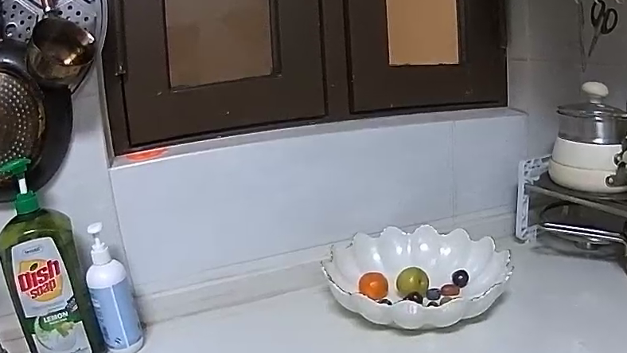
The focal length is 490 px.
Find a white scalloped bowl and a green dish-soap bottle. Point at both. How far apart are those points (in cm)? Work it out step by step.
White scalloped bowl: pixel (391, 251), depth ≈ 84.2 cm
Green dish-soap bottle: pixel (42, 269), depth ≈ 52.0 cm
Difference across the image ≈ 45.2 cm
Depth difference = 84.2 - 52.0 = 32.2 cm
Distance = √(difference across the image² + depth difference²) = √(45.2² + 32.2²) = 55.5 cm
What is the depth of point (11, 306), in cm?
59.3
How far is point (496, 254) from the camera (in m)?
0.76
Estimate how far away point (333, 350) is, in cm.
63.5
